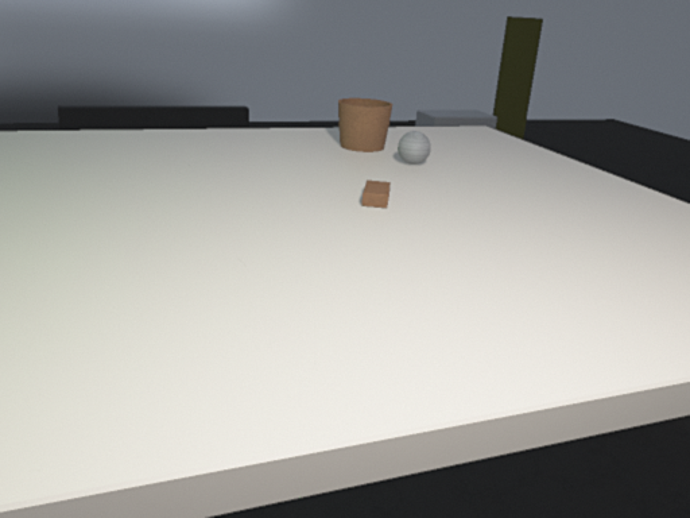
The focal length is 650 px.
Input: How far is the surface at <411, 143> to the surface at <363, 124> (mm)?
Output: 89 millimeters
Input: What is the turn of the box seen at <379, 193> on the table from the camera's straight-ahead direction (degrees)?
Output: 5 degrees
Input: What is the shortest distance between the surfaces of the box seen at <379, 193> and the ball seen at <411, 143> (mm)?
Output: 130 millimeters
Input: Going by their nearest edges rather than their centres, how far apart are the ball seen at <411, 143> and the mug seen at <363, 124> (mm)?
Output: 49 millimeters
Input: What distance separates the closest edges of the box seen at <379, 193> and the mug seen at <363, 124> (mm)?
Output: 192 millimeters
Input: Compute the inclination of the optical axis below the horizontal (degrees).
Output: 22 degrees
